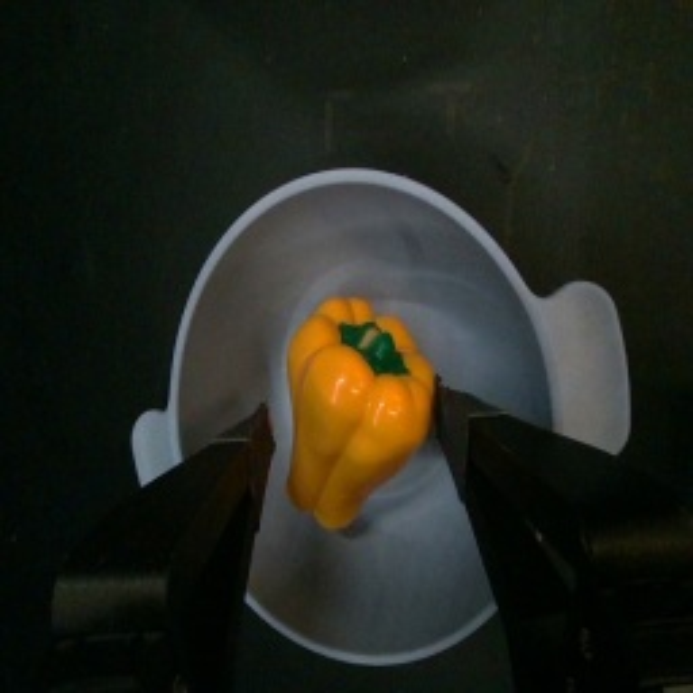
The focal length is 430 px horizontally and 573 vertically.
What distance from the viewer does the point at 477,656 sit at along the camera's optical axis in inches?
7.76

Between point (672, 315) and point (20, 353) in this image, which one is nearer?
point (672, 315)

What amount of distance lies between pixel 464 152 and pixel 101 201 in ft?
0.633

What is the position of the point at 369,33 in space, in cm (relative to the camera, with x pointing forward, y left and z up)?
(17.9, -0.9, 10.1)

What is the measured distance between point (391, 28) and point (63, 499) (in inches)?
11.07

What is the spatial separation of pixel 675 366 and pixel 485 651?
0.402 ft

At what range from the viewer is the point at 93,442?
0.257 metres

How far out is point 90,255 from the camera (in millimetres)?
240

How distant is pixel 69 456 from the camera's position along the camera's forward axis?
0.265 meters

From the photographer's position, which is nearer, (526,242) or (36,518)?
(526,242)

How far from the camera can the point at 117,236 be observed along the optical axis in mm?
233

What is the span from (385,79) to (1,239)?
0.793 ft

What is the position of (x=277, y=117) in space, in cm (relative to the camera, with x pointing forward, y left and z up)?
(19.8, 3.3, 8.1)

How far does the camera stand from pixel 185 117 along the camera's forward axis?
0.211 m

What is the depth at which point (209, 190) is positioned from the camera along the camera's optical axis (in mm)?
213

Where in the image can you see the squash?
(358,415)

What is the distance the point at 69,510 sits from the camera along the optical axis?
270mm

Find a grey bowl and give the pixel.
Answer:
[439,575]
